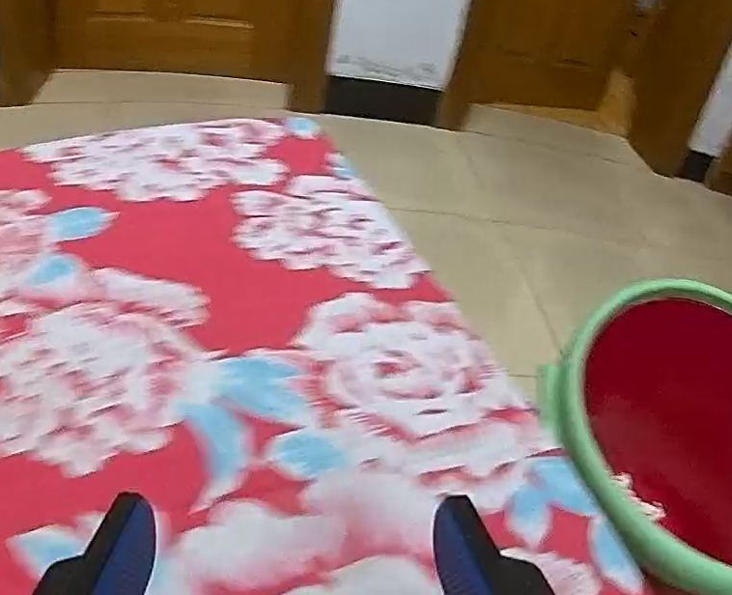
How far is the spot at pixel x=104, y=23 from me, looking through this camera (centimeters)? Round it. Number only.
163

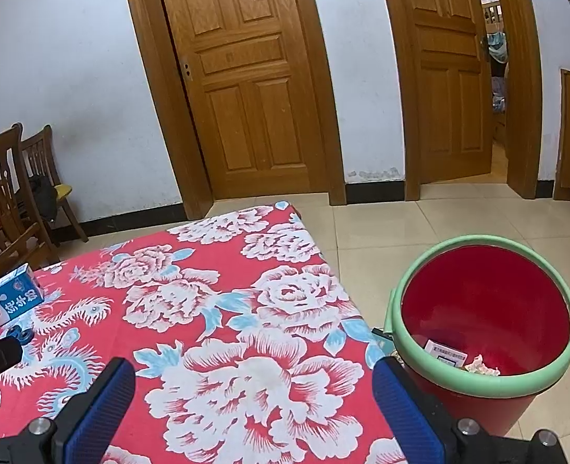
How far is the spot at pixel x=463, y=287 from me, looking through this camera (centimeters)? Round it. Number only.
43

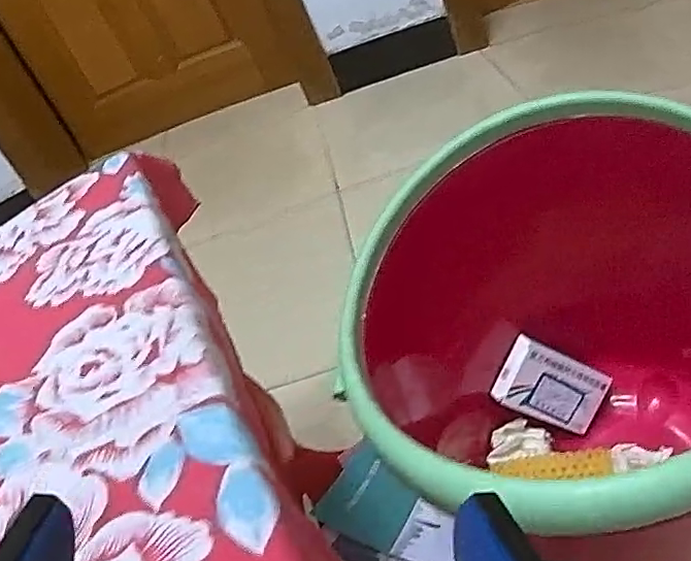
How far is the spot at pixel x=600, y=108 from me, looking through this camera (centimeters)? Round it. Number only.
33

